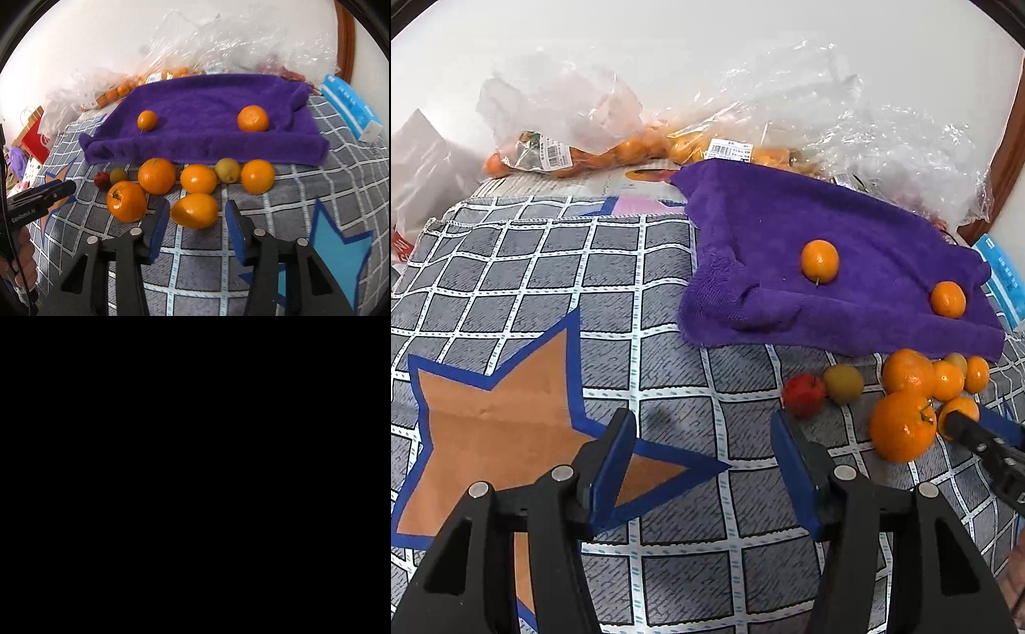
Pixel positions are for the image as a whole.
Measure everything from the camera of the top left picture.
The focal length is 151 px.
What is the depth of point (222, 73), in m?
0.296
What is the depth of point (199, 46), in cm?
29.6
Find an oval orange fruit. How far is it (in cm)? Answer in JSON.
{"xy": [194, 211], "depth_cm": 11.8}
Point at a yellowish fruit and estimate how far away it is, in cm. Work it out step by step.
Position in the image: (228, 170)
Endpoints: (214, 170), (240, 170)
Size in pixels = 240 - 214 = 26 px
Actual size: about 2.6 cm
Distance = focal length * actual size / size in pixels = 151 * 2.6 / 26 = 15.1 cm
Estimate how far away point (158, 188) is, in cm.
14.5
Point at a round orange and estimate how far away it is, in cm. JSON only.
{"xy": [258, 176], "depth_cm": 13.0}
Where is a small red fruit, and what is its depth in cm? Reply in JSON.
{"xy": [102, 180], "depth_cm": 16.7}
